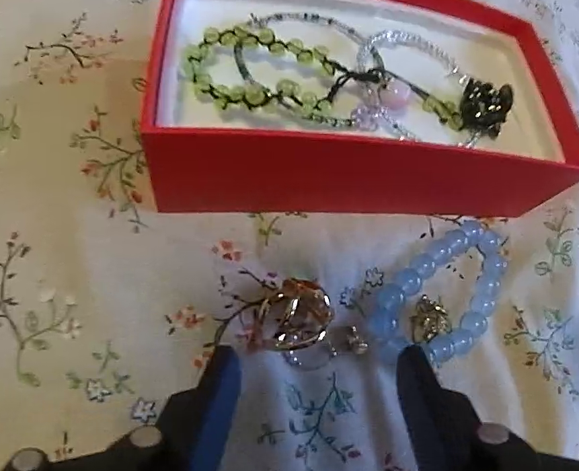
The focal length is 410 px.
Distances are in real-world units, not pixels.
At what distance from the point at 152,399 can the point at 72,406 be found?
31 millimetres

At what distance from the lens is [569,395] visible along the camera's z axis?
0.525 ft

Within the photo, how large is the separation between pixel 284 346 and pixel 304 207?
0.055 m

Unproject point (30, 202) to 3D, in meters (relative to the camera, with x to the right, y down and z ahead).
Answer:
(-0.107, -0.014, 0.147)

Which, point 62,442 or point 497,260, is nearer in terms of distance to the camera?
point 62,442

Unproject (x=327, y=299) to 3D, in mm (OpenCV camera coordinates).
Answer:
(14, 24, 154)

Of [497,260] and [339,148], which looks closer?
[339,148]

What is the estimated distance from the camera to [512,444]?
6.7 cm

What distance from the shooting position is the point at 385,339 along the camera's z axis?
0.161m

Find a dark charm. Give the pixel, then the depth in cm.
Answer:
[488, 103], 15.6 cm

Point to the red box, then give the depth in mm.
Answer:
(333,173), 139 mm

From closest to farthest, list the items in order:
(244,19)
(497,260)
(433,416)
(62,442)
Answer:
1. (433,416)
2. (62,442)
3. (244,19)
4. (497,260)

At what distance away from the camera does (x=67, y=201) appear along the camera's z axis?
5.86 inches

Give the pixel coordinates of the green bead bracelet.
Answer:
(253,73)

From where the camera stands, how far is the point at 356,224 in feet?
0.566

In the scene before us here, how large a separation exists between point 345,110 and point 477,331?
11.3cm

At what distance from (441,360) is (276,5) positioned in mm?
166

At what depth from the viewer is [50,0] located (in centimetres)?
17.8

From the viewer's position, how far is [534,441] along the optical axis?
0.491 feet

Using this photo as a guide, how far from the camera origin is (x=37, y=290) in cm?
13.7

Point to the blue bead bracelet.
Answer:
(451, 295)
